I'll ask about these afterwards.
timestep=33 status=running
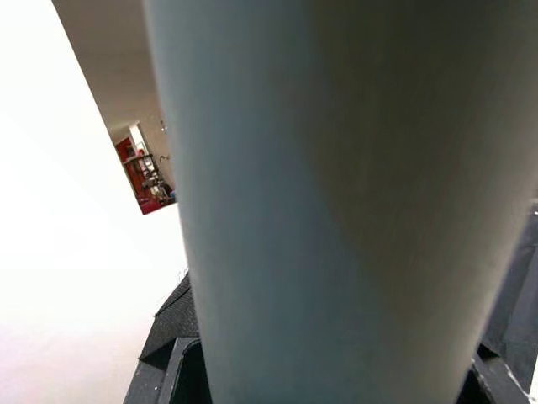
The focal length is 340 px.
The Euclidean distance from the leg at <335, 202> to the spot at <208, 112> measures 0.9 inches.
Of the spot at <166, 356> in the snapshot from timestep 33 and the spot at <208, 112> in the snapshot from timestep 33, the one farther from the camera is the spot at <166, 356> in the snapshot from timestep 33.
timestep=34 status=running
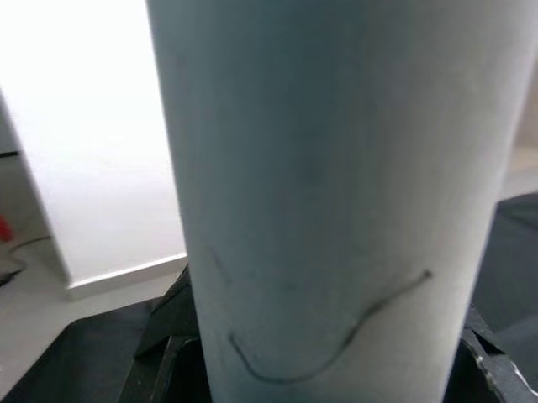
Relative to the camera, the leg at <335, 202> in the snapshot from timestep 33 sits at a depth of 2.0 inches.
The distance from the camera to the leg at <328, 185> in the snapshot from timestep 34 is 1.8 inches.
